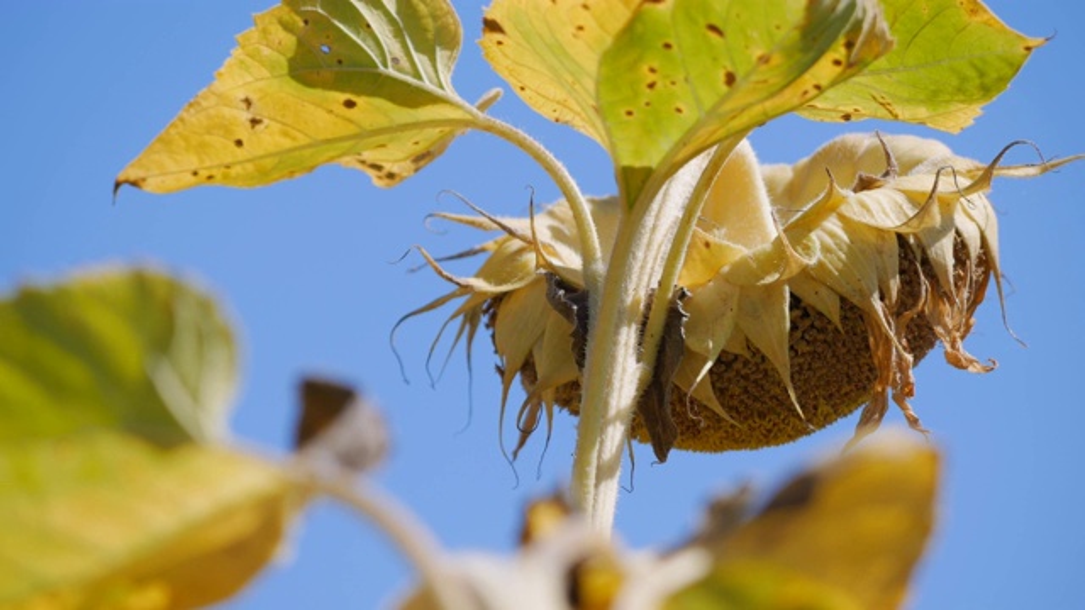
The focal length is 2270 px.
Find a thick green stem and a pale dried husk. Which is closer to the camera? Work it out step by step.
Thick green stem: at (624, 327), depth ≈ 73.4 cm
Pale dried husk: at (770, 292), depth ≈ 84.2 cm
Comparison: 73.4 < 84.2
Answer: thick green stem
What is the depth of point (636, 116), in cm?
70.5
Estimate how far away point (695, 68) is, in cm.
68.2
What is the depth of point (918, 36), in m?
0.79
